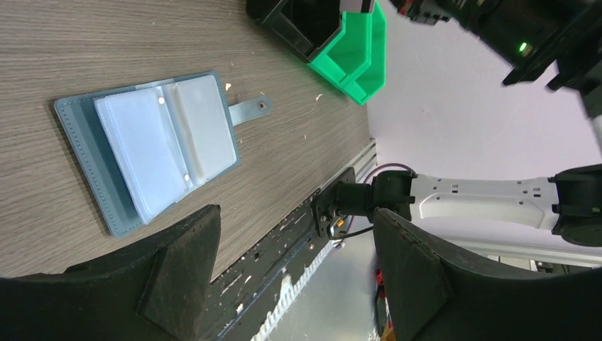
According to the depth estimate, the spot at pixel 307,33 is 41.0 centimeters from the camera.
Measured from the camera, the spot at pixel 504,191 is 44.3 centimeters away.
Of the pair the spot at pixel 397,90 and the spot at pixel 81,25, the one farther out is the spot at pixel 397,90.
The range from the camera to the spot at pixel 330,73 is 49.5 centimeters.
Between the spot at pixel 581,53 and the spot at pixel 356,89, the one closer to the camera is the spot at pixel 581,53.
